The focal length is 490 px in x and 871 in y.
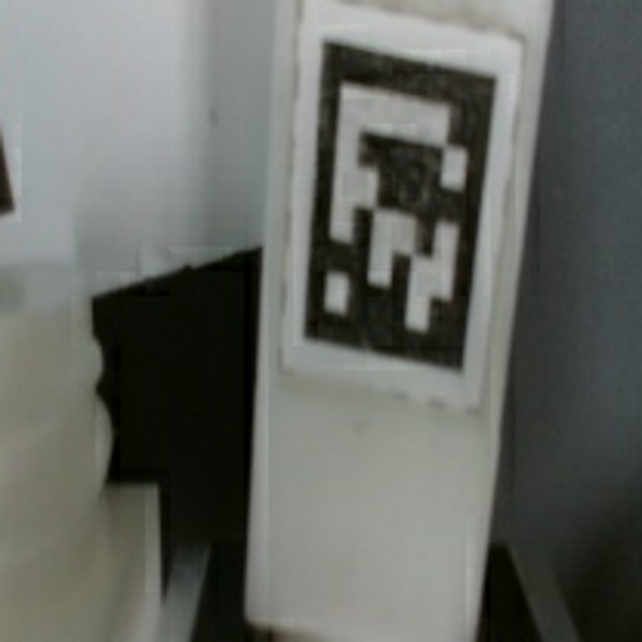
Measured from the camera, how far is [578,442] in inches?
3.85

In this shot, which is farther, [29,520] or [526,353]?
[526,353]

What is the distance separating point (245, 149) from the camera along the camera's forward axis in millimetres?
86

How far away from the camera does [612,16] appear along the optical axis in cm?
8.5

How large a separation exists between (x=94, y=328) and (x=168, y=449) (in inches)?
0.73

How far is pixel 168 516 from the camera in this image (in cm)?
9.7

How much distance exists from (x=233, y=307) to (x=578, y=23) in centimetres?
6.8

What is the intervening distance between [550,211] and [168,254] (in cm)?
7.1

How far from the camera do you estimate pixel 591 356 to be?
0.311ft

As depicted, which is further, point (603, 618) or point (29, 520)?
point (603, 618)

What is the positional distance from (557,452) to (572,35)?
4.5 cm

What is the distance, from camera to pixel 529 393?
0.10 m

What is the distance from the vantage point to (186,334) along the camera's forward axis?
0.09 m

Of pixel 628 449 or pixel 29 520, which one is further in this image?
pixel 628 449

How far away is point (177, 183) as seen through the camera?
87mm

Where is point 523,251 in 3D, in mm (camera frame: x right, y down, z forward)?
(38, -7, 91)

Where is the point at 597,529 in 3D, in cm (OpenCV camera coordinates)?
(5.7, 2.4, 10.1)

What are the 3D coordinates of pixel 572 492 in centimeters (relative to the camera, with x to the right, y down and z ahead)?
(5.1, 2.0, 9.9)

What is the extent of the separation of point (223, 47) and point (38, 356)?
40 mm

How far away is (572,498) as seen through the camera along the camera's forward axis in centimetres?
10.0

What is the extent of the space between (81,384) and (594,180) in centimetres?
9.0
